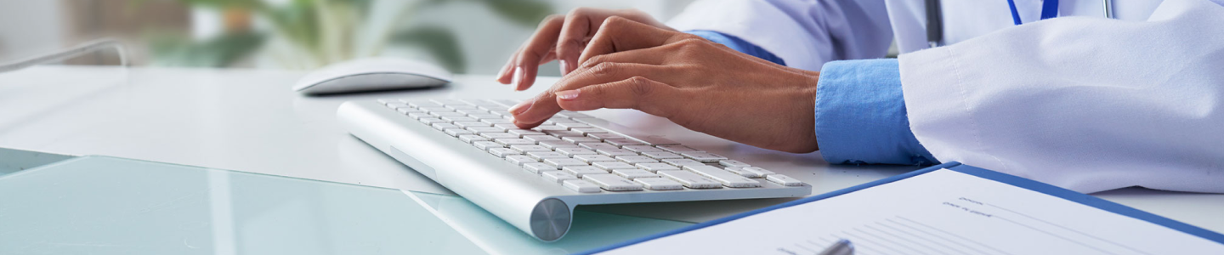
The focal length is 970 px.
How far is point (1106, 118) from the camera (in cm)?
44.9
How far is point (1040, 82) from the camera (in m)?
0.457
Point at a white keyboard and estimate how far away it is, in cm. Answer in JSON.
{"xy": [550, 162], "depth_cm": 43.7}
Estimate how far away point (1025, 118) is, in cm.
45.7
